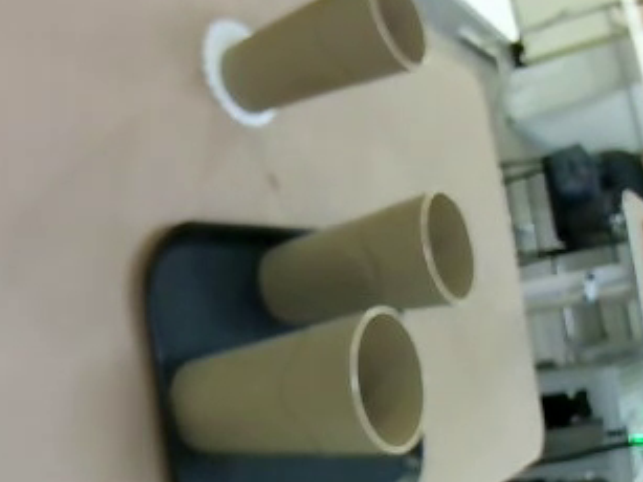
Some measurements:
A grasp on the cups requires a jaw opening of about 3 inches.
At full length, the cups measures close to 7 inches.
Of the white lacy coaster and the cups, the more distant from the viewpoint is the white lacy coaster.
